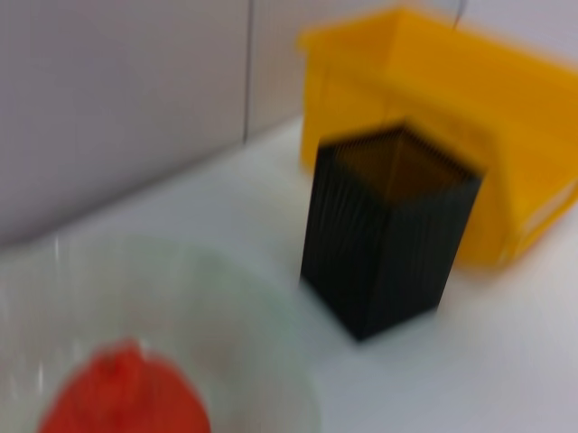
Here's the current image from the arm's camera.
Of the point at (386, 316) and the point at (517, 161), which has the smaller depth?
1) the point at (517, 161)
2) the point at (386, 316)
2)

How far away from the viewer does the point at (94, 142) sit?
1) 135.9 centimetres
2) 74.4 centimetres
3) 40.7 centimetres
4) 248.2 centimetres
3)

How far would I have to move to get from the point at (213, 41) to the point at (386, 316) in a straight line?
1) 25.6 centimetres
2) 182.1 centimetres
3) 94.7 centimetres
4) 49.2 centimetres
1)

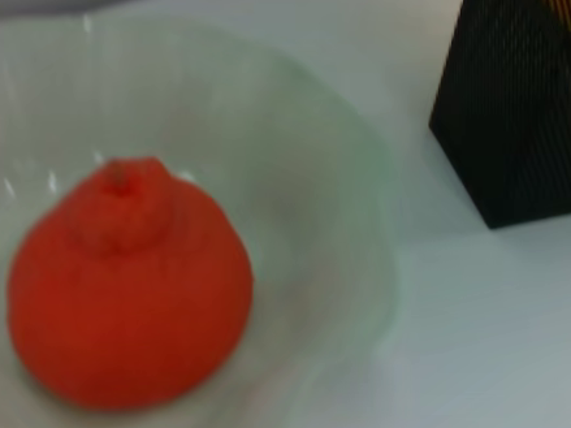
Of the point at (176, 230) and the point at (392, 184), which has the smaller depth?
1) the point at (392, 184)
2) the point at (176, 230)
2)

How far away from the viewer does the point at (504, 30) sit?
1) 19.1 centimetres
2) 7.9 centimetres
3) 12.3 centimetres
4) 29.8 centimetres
4)

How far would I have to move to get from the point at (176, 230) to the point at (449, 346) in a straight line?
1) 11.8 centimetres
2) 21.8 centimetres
1)

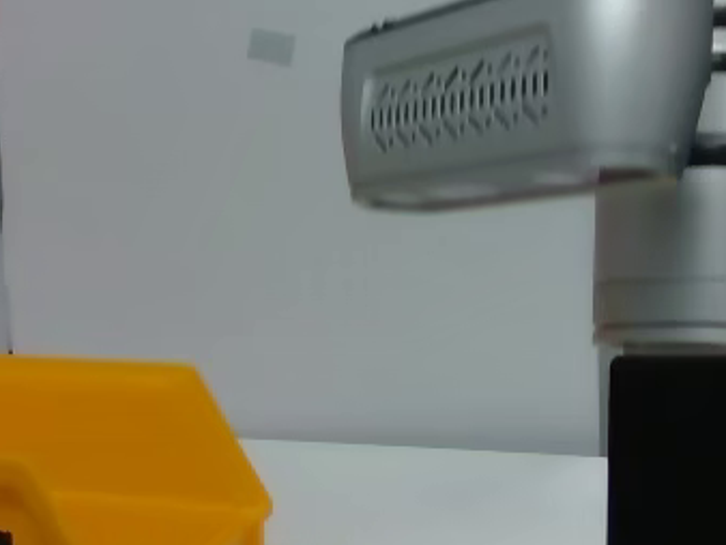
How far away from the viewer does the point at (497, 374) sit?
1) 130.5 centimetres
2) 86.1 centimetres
2)

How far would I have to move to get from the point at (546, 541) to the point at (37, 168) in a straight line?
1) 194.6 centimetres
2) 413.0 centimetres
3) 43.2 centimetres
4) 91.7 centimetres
3)

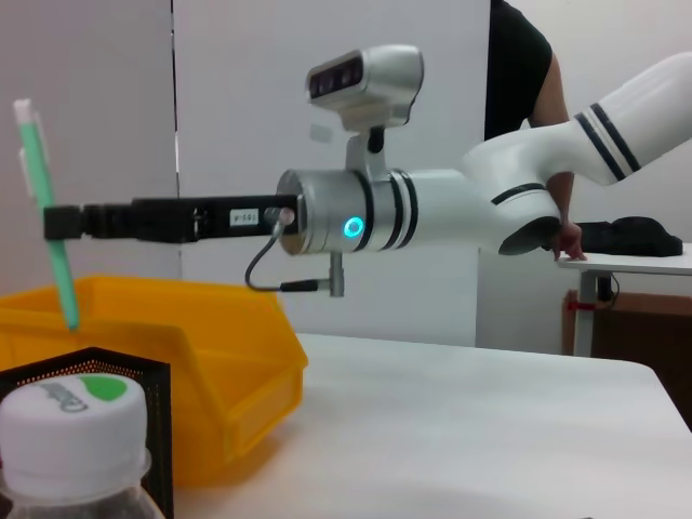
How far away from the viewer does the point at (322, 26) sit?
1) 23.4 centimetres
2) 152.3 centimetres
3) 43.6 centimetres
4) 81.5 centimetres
4)

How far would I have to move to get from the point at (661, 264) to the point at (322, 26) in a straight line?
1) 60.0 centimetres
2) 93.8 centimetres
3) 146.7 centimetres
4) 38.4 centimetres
3)

